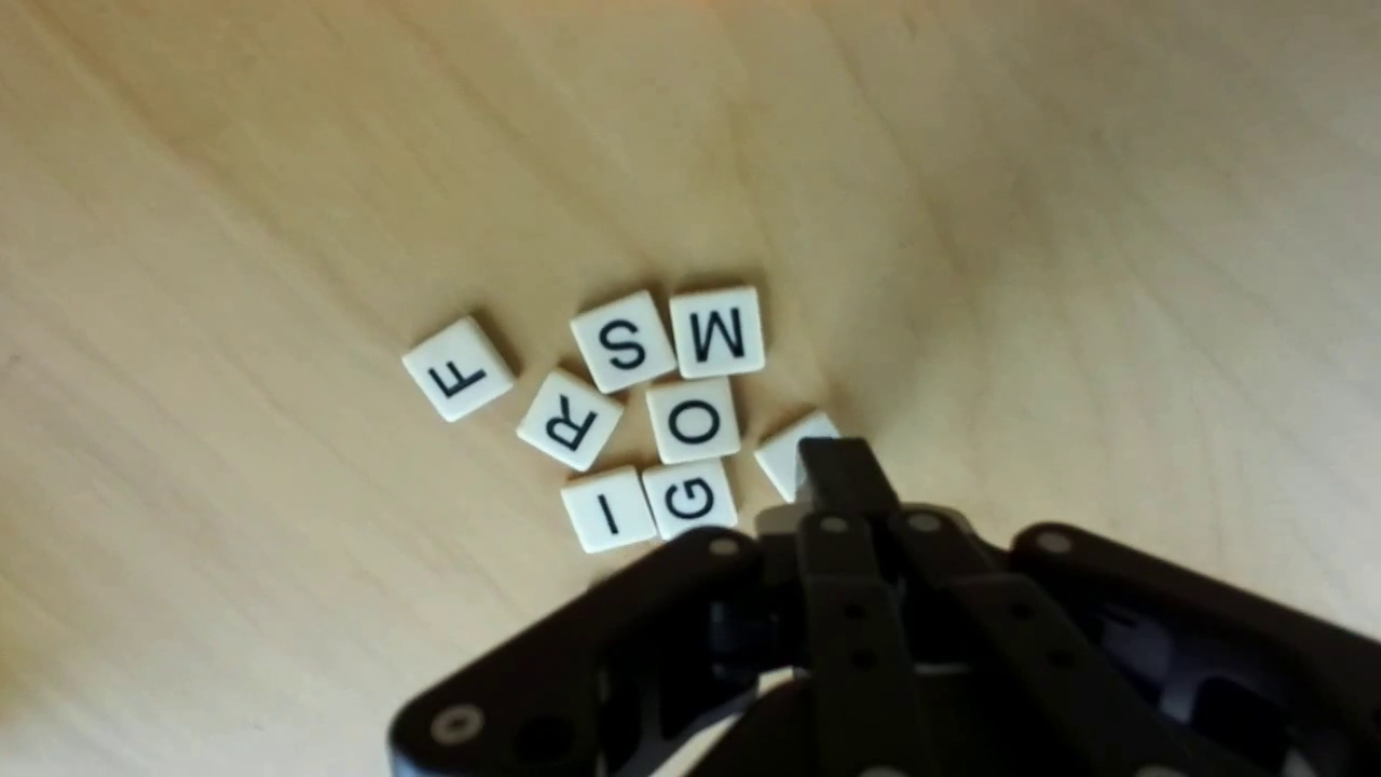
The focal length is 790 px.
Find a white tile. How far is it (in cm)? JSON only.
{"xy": [457, 368], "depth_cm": 17.3}
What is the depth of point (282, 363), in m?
0.180
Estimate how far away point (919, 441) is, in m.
0.180
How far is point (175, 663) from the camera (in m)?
0.212
